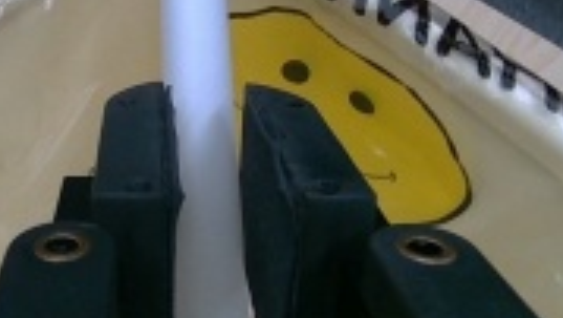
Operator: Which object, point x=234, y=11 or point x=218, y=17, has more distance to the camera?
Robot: point x=234, y=11
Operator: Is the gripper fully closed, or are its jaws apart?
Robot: Open, with jaws apart.
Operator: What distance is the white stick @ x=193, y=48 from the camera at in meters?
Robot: approximately 0.117 meters
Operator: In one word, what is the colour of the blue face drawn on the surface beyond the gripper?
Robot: Yellow
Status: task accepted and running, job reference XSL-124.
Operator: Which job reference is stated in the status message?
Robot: XSL-124
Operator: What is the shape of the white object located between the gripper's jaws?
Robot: It is long, straight and cylindrical.
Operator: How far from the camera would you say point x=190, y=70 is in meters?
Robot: approximately 0.114 meters
